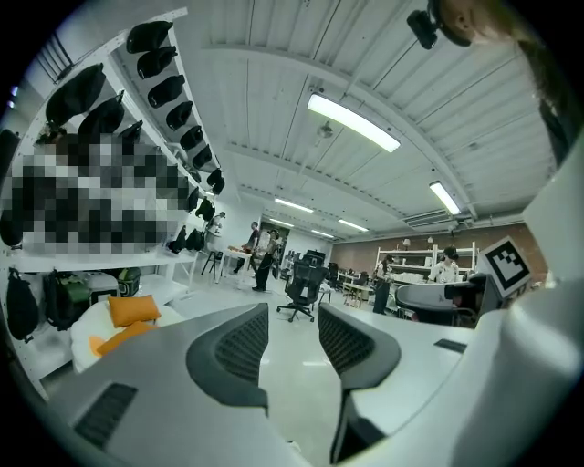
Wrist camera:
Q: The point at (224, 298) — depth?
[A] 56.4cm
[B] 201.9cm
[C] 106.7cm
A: [B]
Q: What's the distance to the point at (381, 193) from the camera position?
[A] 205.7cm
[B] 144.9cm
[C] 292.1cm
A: [C]
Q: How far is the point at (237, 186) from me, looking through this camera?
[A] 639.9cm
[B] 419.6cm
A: [B]
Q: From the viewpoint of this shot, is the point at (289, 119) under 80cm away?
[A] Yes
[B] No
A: [B]
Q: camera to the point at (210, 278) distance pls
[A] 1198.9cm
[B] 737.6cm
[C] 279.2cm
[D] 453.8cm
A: [C]
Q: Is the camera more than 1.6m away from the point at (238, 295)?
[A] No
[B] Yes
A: [B]
